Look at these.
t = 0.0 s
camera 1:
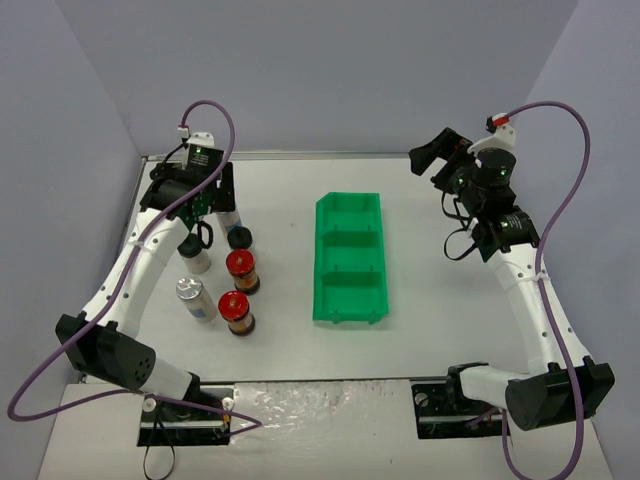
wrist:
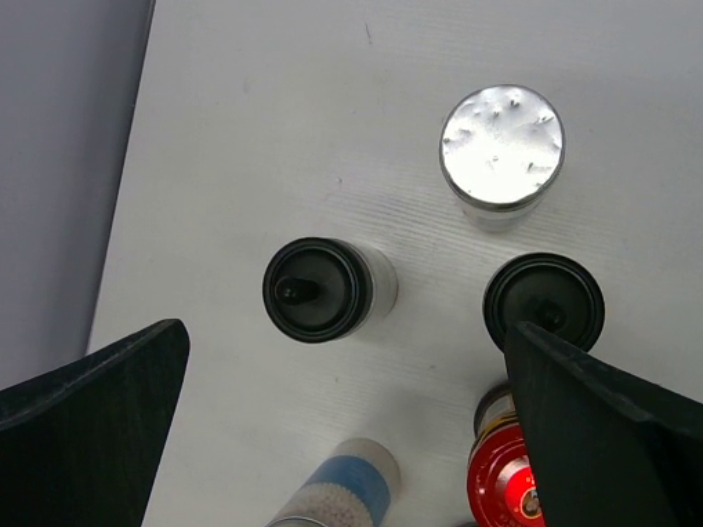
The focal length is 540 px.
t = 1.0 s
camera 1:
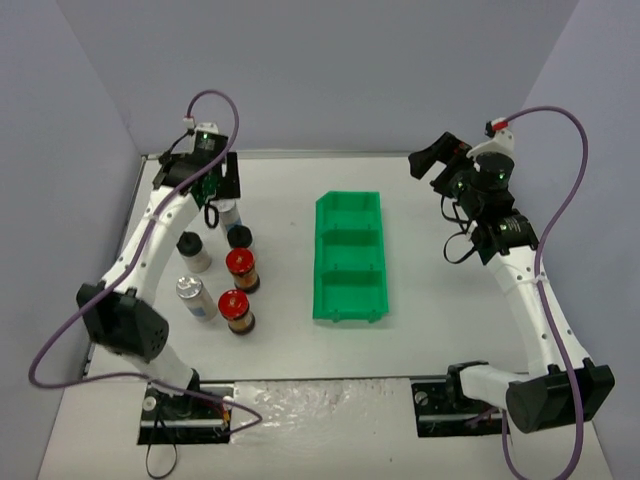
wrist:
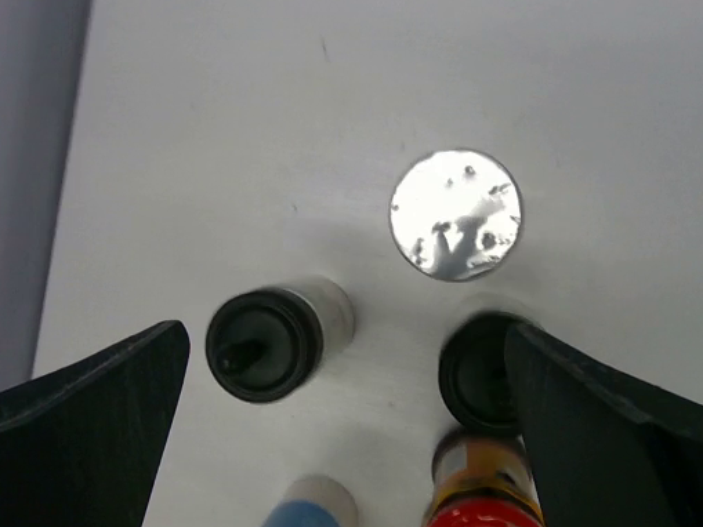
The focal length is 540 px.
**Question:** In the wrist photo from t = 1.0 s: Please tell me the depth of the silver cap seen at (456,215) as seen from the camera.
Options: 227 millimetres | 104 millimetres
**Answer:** 227 millimetres

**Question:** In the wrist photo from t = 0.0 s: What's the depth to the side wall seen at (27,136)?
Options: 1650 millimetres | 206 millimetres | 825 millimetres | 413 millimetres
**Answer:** 413 millimetres

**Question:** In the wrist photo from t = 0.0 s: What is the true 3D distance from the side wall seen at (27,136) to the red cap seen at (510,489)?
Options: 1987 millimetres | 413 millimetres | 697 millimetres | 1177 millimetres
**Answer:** 413 millimetres

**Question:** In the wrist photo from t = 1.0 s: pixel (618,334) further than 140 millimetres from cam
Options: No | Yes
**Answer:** Yes

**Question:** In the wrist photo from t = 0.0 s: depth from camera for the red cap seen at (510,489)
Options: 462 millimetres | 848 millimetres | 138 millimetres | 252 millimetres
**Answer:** 252 millimetres

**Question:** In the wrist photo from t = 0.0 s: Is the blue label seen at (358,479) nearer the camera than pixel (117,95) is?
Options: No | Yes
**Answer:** Yes

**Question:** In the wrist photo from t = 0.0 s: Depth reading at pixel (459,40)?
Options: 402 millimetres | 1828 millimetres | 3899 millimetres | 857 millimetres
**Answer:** 402 millimetres

